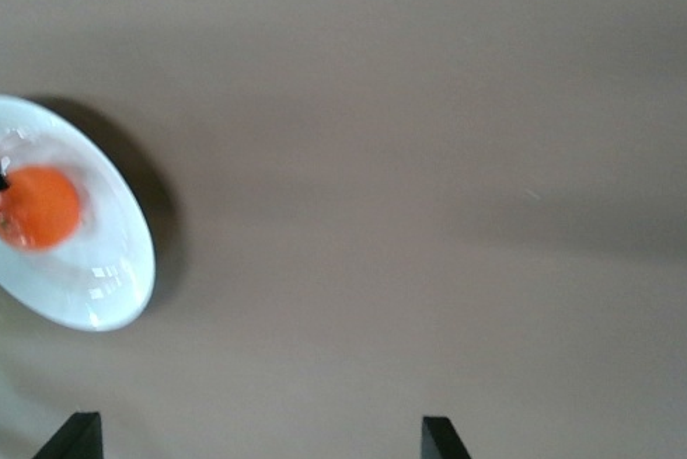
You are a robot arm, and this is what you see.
- Where, right or left, would the orange located at column 34, row 205 be in a left-right mirrored copy of the picture?
- right
- From the camera's own point of view, is the orange located at column 34, row 205 toward its left or right?
- left
